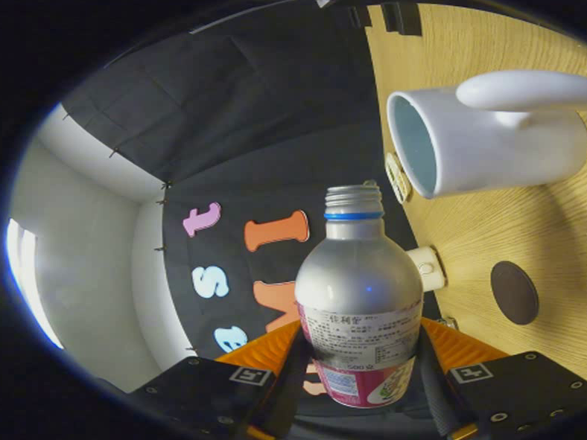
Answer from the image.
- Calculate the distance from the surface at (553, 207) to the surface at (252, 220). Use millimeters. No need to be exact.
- Best guess: 1051 mm.
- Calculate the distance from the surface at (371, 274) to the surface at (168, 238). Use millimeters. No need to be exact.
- Best guess: 1419 mm.
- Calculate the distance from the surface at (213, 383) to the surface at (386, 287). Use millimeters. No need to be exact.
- Best guess: 83 mm.
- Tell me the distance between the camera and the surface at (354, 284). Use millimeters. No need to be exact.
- Approximately 92 mm.
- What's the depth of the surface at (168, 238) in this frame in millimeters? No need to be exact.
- Its depth is about 1285 mm.
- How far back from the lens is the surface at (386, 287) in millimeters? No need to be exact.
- Approximately 90 mm.
